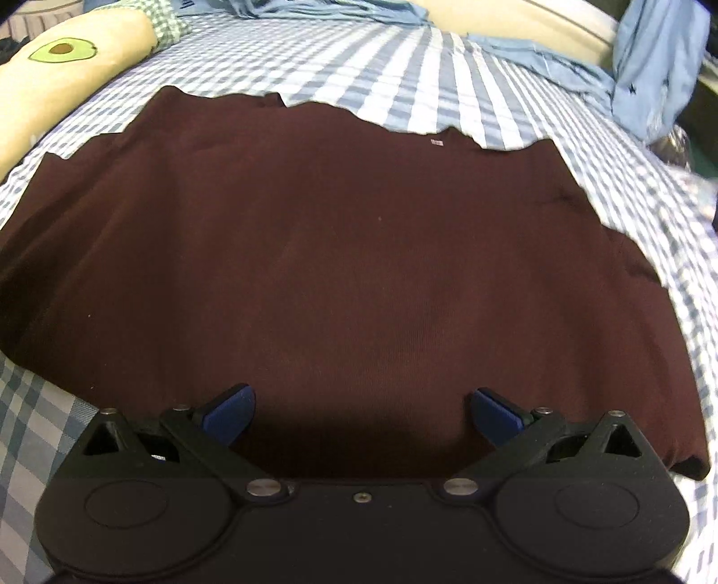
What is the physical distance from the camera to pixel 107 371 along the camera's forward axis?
142 mm

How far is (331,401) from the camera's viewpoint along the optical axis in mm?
154

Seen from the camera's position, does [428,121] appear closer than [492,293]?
No

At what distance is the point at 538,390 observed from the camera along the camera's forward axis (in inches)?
6.68

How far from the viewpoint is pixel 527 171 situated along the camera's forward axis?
27.7 centimetres

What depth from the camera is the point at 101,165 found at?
0.218 m

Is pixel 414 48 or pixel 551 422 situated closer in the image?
pixel 551 422

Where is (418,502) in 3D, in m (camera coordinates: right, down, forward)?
(0.009, 0.034, 0.052)

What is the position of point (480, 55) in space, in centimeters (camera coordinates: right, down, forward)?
(31.4, -69.8, 68.3)

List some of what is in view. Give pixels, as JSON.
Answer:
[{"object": "flat dark maroon garment", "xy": [350, 270]}]

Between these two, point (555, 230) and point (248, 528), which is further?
point (555, 230)

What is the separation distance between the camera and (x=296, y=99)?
352mm

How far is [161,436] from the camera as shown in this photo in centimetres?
7.3

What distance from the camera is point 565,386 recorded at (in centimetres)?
17.2

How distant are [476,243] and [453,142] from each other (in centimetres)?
15.2

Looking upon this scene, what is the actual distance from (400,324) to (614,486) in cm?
14.1

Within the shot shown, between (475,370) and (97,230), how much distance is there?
281 millimetres

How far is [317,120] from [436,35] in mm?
827
